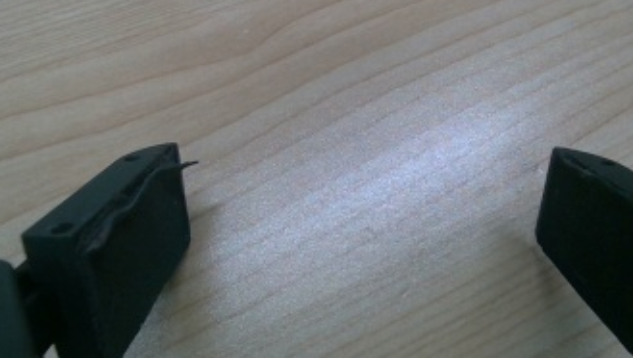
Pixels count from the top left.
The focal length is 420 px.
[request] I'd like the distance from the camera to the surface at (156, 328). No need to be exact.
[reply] 4 inches
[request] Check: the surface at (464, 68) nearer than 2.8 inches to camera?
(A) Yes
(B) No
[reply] (B) No
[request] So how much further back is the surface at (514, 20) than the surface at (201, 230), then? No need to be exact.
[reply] 1 inch
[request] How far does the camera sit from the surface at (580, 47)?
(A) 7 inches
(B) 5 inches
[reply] (B) 5 inches
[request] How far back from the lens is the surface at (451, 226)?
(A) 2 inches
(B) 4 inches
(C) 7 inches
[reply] (B) 4 inches
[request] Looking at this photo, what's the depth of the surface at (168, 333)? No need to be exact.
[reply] 4 inches
